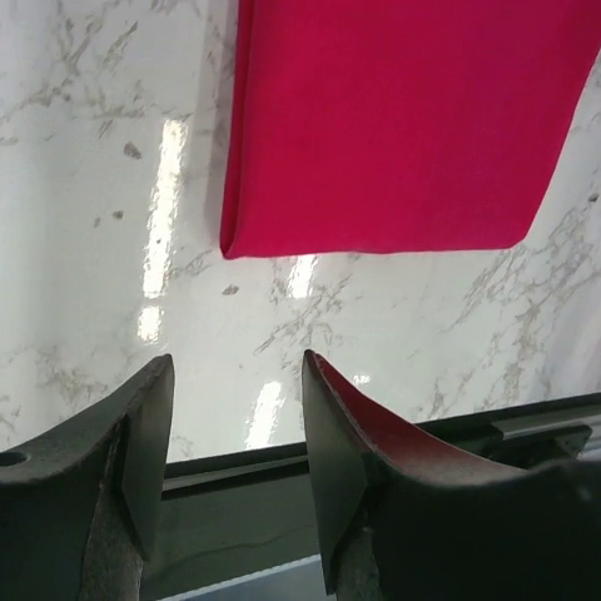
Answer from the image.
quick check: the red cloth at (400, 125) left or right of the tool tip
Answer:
right
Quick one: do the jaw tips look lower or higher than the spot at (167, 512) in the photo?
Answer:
higher
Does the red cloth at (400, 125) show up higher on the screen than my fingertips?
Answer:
yes
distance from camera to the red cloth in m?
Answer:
0.287
